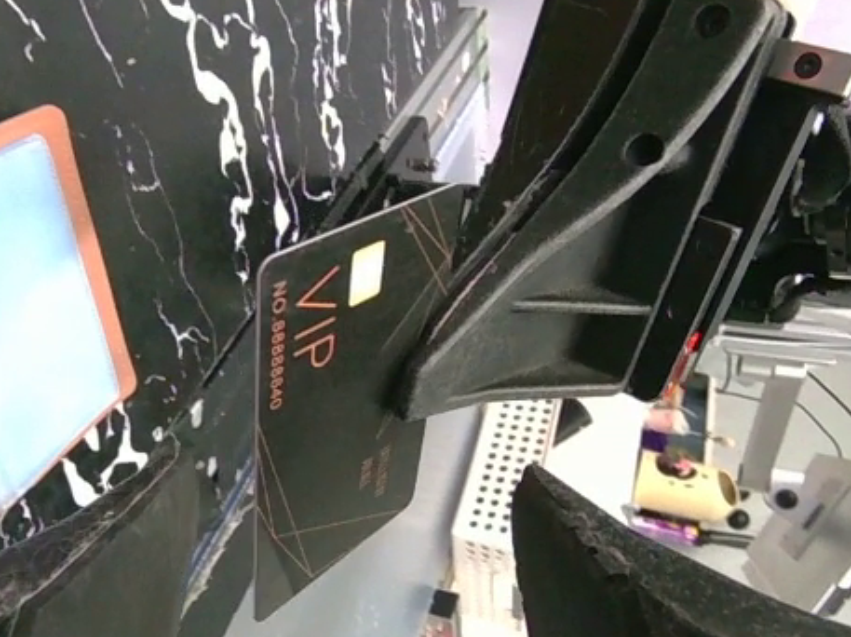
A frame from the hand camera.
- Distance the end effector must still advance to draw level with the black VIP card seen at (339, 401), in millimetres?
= 12
